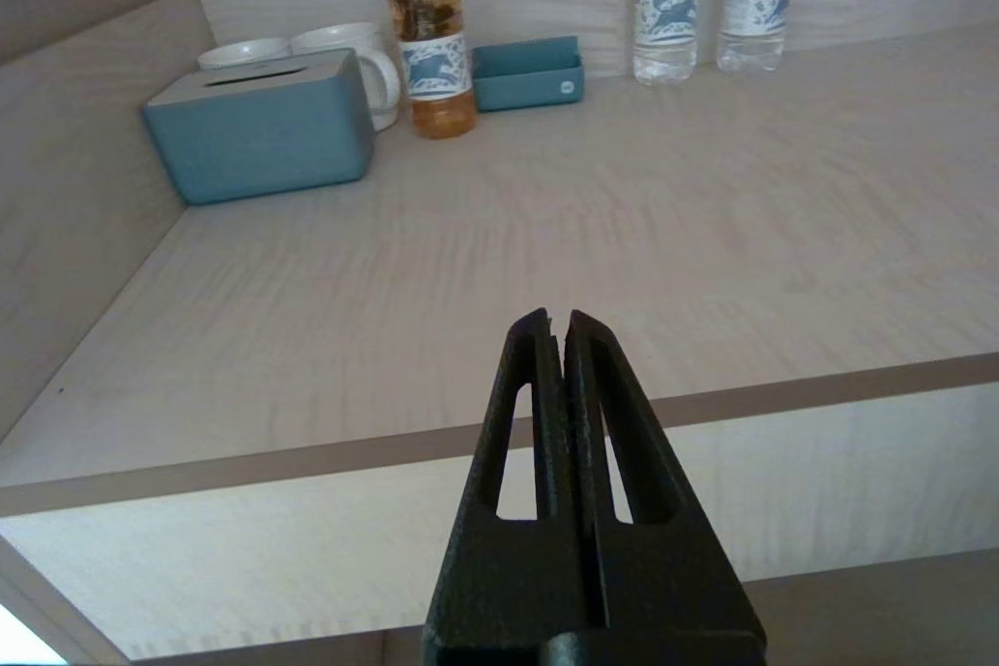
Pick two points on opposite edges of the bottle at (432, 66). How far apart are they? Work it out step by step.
Actual span ≈ 5.7 cm
Edge pixels: (404, 71), (469, 61)
Span in pixels = √((469 - 404)² + (71 - 61)²) = 66 px
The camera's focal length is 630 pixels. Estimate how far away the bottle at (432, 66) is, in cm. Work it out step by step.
Depth = focal length × actual span / span in pixels = 630 × 5.7 / 66 = 54.4 cm
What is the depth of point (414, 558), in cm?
30.5
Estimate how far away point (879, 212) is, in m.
0.373
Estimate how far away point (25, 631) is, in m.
0.311
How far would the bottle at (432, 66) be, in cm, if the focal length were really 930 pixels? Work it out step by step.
Depth = focal length × actual span / span in pixels = 930 × 5.7 / 66 = 80.3 cm
